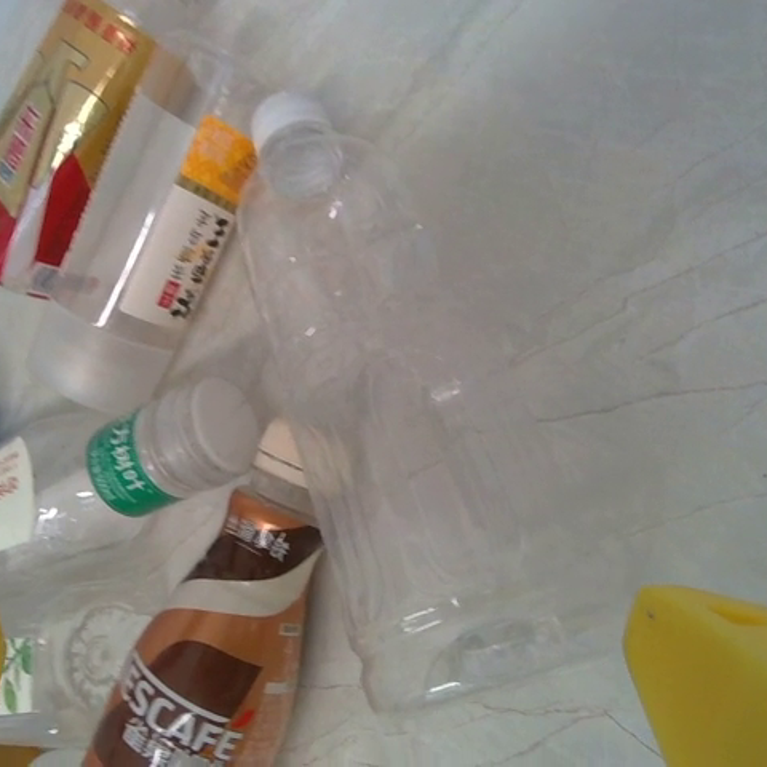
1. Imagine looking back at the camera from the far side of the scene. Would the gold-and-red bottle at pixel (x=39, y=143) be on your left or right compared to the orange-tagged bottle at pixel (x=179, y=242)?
right
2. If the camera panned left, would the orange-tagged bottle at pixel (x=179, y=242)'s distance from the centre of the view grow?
no
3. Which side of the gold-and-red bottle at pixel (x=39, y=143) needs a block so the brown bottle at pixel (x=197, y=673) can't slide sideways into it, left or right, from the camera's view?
right
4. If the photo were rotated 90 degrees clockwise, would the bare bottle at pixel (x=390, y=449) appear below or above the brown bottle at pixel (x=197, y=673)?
below
